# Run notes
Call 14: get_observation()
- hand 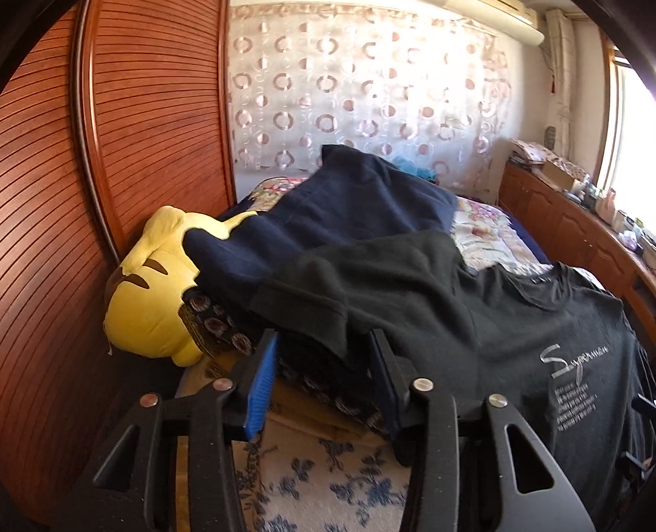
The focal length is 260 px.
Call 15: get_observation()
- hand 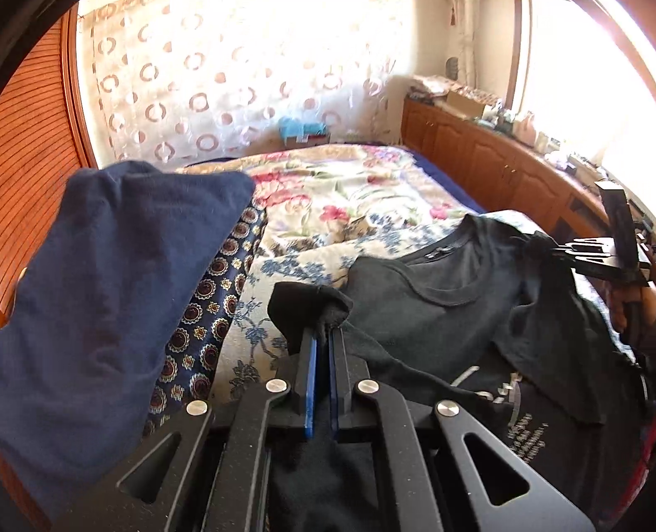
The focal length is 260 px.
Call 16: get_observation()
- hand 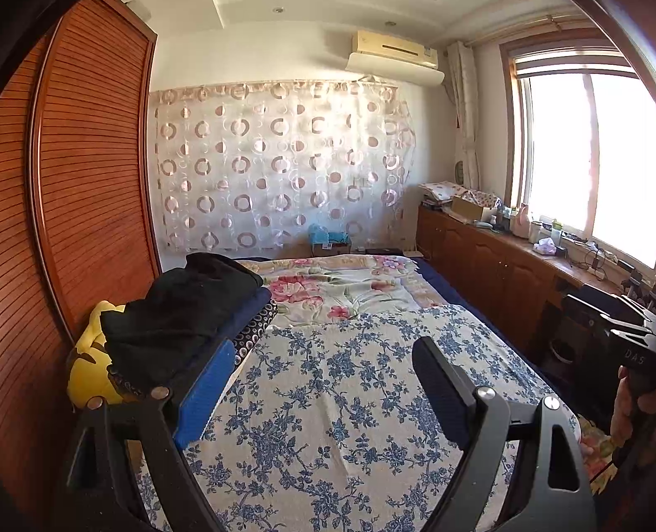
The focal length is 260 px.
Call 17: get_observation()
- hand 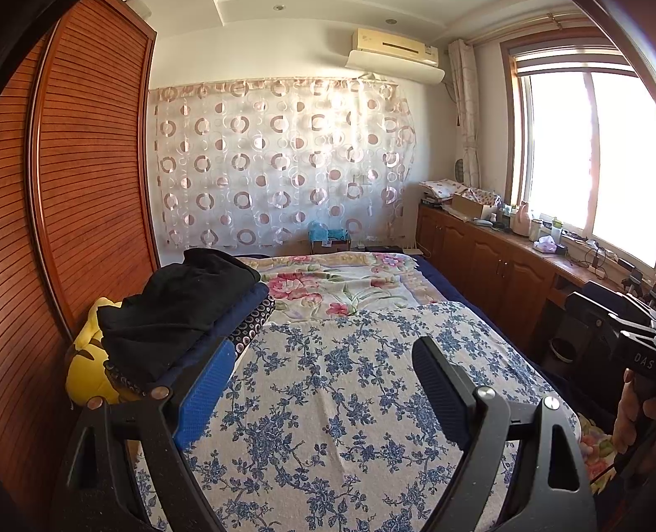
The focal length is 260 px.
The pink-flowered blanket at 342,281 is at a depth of 126 cm.
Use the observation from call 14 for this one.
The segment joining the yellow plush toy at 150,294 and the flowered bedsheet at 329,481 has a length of 42 cm.
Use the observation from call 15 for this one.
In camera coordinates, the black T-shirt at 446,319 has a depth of 20 cm.
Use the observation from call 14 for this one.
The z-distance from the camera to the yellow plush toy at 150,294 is 38 cm.
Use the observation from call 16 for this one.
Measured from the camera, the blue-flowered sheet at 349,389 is 36 cm away.
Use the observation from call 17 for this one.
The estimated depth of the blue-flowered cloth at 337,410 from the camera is 32 cm.
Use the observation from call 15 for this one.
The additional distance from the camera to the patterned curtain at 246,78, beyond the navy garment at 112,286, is 122 cm.
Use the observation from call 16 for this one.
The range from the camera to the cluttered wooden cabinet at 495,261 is 143 cm.
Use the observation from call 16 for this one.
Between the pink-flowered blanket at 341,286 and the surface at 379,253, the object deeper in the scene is the surface at 379,253.
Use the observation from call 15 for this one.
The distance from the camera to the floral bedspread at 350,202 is 83 cm.
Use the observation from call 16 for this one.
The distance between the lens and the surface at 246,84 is 161 cm.
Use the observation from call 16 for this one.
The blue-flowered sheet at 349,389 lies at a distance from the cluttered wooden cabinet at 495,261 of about 153 cm.
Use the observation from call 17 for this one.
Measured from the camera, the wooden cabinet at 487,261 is 150 cm away.
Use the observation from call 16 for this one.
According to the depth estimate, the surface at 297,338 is 48 cm from the camera.
